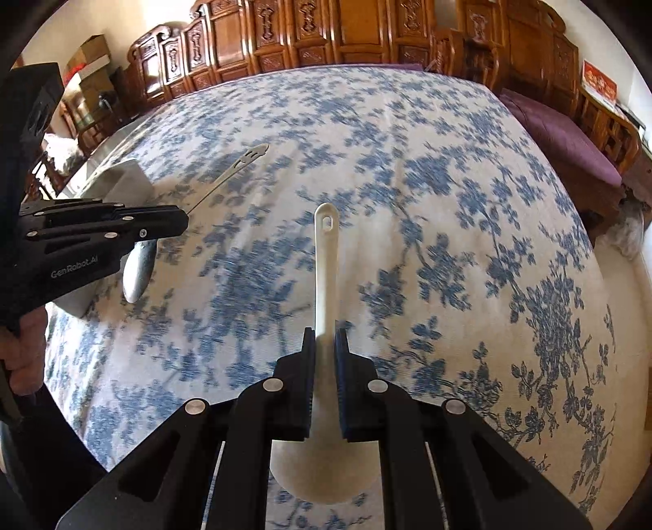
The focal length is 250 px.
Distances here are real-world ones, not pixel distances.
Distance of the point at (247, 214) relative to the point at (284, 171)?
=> Roughly 65 mm
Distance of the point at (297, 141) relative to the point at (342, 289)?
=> Roughly 203 mm
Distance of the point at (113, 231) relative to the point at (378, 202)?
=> Roughly 187 mm
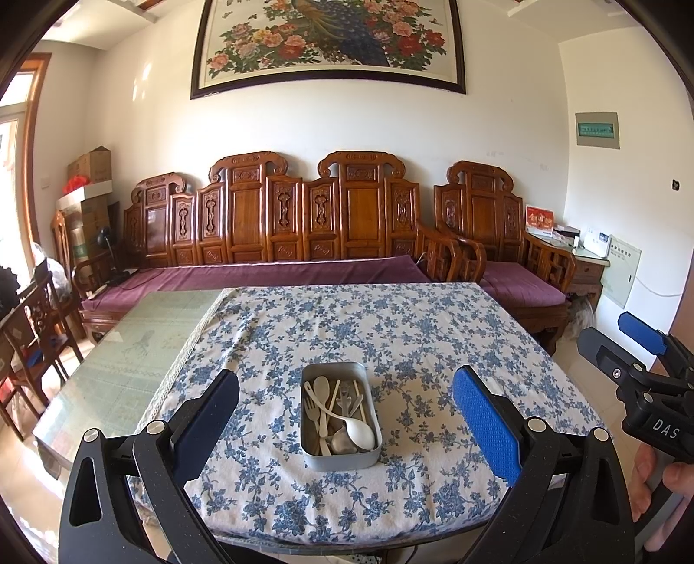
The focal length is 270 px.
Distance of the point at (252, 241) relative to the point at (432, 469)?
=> Roughly 1517 mm
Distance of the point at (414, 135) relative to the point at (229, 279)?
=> Roughly 1393 mm
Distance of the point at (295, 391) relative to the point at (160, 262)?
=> Roughly 1622 mm
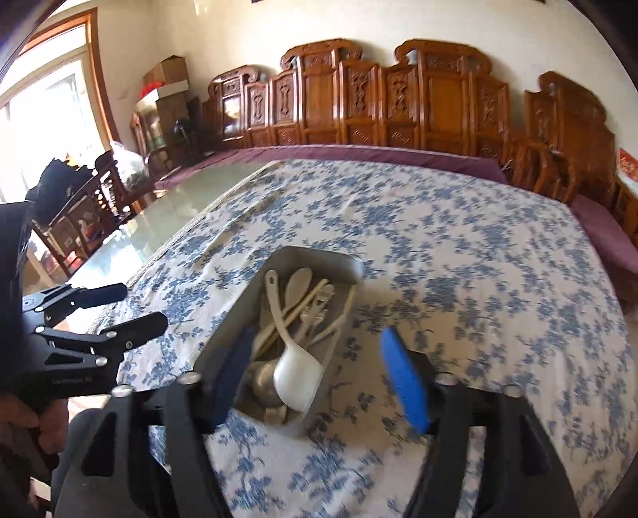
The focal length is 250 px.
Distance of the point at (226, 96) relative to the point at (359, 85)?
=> Roughly 1025 mm
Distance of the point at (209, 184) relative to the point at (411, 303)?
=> Roughly 738 mm
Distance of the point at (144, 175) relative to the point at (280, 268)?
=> Roughly 1805 mm
